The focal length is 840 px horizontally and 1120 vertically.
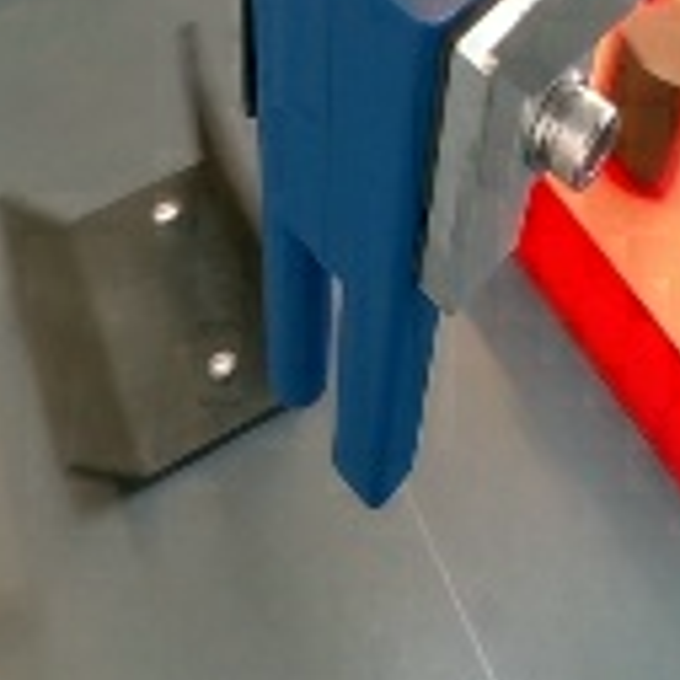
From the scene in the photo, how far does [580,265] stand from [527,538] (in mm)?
94

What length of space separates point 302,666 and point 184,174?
0.20 meters

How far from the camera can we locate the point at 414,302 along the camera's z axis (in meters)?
0.14

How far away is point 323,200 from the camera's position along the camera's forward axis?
139mm

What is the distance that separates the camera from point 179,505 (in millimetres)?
360

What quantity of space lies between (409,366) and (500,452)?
0.23 meters

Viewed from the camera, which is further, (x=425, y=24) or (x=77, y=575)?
(x=77, y=575)

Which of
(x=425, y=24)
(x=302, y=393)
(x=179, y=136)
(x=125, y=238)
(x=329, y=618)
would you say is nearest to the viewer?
(x=425, y=24)

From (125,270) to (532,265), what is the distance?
197 millimetres

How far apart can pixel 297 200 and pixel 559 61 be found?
0.178 feet

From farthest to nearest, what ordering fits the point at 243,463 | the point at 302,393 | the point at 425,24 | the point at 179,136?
the point at 179,136
the point at 243,463
the point at 302,393
the point at 425,24

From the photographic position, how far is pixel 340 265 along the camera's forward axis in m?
0.14

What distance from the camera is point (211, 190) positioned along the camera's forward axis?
0.42 metres

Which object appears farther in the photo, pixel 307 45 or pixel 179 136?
pixel 179 136

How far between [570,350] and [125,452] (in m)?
0.21

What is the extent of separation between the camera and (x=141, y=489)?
1.190 feet

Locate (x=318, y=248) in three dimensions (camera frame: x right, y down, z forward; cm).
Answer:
(-0.4, -1.2, 14.6)

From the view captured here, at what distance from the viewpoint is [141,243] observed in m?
0.41

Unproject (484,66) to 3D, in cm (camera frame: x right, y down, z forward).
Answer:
(1.8, -2.5, 10.3)

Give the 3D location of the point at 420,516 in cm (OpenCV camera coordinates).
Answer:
(3.4, 5.6, 36.0)

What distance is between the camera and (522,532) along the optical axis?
14.08 inches

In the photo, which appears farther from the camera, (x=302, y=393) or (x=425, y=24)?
(x=302, y=393)

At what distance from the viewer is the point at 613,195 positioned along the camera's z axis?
37.3cm
